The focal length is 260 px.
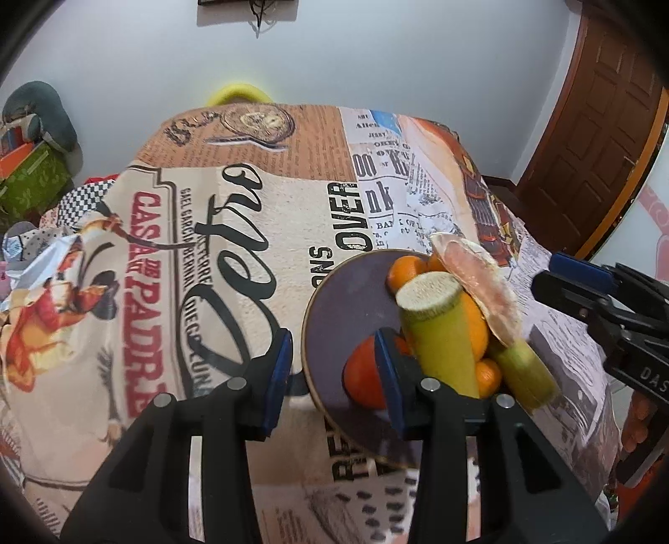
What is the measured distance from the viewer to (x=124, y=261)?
0.615ft

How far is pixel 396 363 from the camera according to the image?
0.291ft

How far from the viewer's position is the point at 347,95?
102.1 centimetres

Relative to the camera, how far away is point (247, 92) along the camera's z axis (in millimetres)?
857

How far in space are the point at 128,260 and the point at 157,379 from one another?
0.402 ft

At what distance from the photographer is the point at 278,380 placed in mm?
82

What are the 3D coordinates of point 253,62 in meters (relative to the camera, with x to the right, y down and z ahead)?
(-0.344, -0.871, 0.778)

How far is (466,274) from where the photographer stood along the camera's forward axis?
0.168 metres

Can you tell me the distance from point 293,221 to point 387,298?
0.131m

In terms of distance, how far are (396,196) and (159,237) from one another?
0.955 feet

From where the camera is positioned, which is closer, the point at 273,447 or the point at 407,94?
the point at 273,447

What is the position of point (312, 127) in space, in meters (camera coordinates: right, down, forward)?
(-0.039, -0.244, 0.391)

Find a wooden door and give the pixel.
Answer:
[593,125]

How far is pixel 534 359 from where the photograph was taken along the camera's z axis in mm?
149

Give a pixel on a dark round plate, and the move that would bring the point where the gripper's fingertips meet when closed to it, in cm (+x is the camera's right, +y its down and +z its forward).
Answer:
(334, 309), offset (0.0, -0.5, 6.2)

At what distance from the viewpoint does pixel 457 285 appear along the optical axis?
11.6cm

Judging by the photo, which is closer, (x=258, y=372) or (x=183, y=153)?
(x=258, y=372)

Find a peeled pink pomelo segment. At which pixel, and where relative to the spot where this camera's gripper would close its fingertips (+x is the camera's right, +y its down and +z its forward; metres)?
[480, 288], offset (0.106, -0.021, 0.035)

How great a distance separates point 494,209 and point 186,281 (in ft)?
1.452

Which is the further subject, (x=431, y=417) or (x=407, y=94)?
(x=407, y=94)

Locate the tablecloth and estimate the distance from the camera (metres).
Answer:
(188, 250), 0.220 metres
